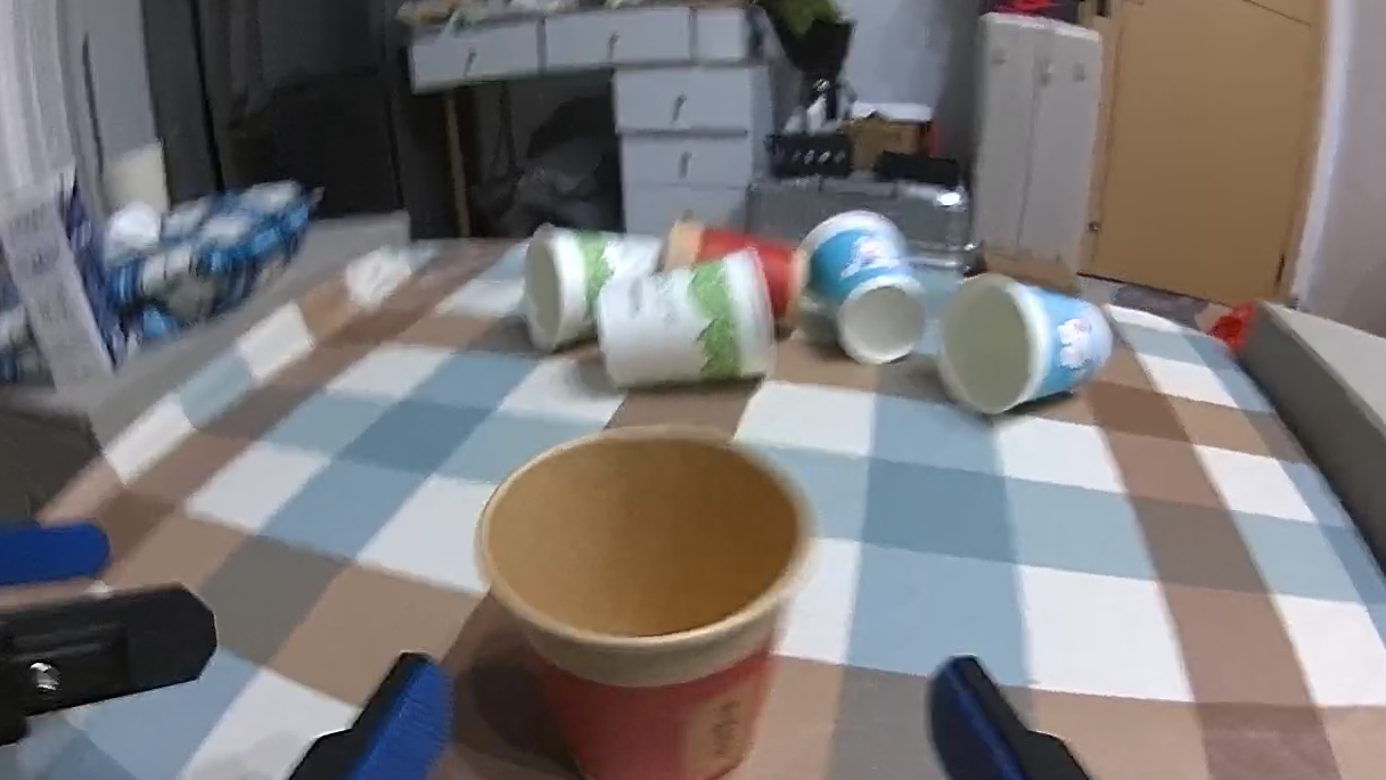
**Question:** Where the red cup at 644,557 currently is, that's where the green-and-white cup at 687,326 should go; what's the move in the camera's left/right, up/down and forward/back directions? Measure in cm. No need to be exact.
**Answer:** left 1 cm, then down 9 cm, then back 15 cm

**Question:** Assess: is the green-and-white cup at 687,326 narrow enough for a finger spread of 2 cm?
**Answer:** no

